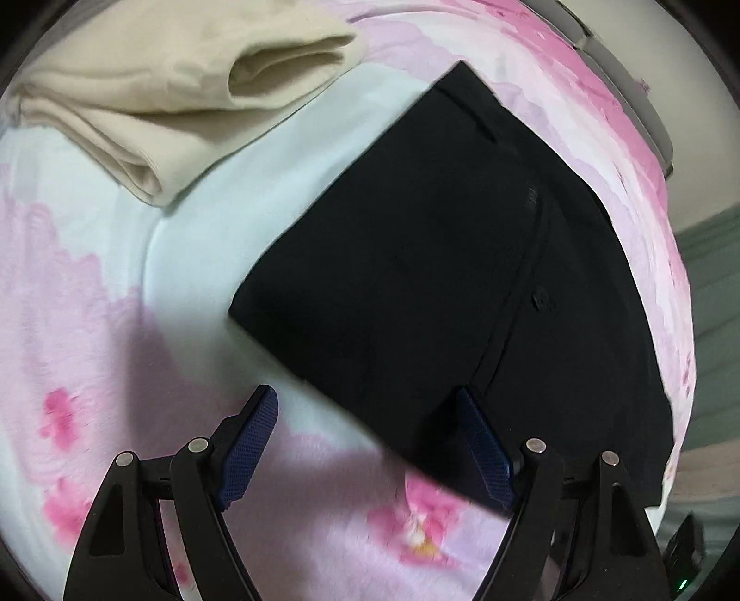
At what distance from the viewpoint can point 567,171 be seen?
0.550ft

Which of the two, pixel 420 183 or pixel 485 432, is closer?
pixel 485 432

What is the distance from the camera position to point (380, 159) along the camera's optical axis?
0.444ft

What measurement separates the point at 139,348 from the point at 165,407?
0.029 m

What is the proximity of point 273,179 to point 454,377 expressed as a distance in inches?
5.14

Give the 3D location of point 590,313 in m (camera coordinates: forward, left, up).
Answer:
(0.151, -0.154, 0.000)

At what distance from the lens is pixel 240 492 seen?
0.223 feet

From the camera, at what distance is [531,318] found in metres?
0.137

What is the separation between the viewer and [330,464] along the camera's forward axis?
113mm

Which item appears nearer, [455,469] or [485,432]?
[485,432]

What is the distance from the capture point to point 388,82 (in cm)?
16.2

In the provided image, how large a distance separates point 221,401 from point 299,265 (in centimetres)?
6.7

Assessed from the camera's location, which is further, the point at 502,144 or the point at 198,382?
the point at 502,144

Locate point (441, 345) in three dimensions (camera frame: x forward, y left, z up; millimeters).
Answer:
(121, -33, -14)

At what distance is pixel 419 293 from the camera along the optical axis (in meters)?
0.124

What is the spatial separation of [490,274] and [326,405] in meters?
0.100

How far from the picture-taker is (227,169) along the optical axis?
120mm
